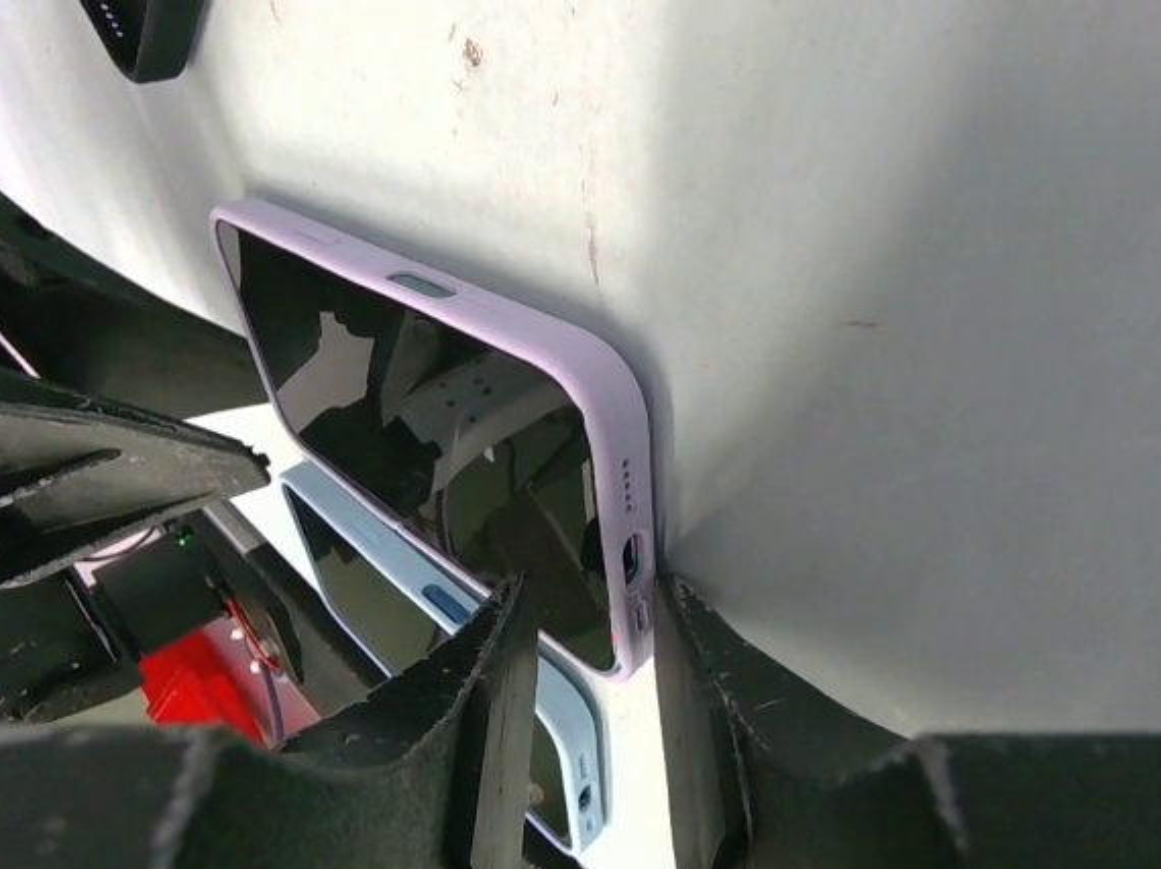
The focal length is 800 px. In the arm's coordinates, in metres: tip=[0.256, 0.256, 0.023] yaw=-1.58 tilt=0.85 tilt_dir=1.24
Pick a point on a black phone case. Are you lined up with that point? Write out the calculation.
Black phone case: pixel (149, 35)
Spot straight below the gripper: (597, 584)
Offset right in the picture: about -0.140 m
Offset up in the picture: about 0.080 m
Picture right, in the arm's axes = (cos(yaw), sin(yaw)) = (cos(-1.58), sin(-1.58)) = (-0.009, -1.000)
Picture up, in the arm's axes = (-sin(yaw), cos(yaw)) = (1.000, -0.009)
Move = offset right * picture right + offset up * picture up = -0.140 * (-0.009, -1.000) + 0.080 * (1.000, -0.009) = (0.081, 0.139) m
New position = tip + move = (0.256, 0.256) + (0.081, 0.139) = (0.337, 0.395) m
Distance to move = sqrt(0.081^2 + 0.139^2) = 0.161 m
Lined up (within 0.02 m)? 0.161 >= 0.02, so no
